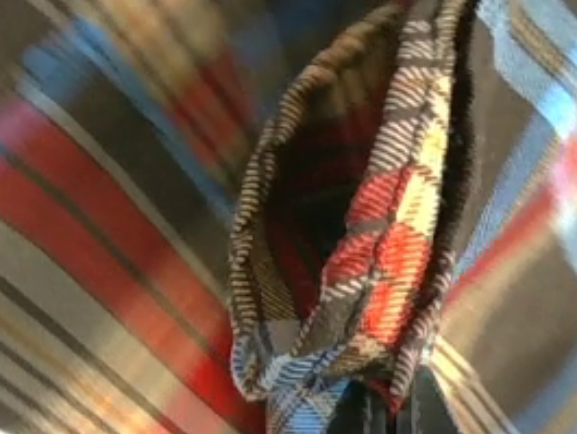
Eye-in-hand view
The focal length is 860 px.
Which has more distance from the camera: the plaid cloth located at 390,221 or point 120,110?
point 120,110

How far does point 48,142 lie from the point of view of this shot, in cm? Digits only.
14.3

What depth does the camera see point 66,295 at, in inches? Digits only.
6.0

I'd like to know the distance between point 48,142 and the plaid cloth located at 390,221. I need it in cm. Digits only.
5.7

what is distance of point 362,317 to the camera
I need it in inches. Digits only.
4.8

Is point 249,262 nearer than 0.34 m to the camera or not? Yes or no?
yes

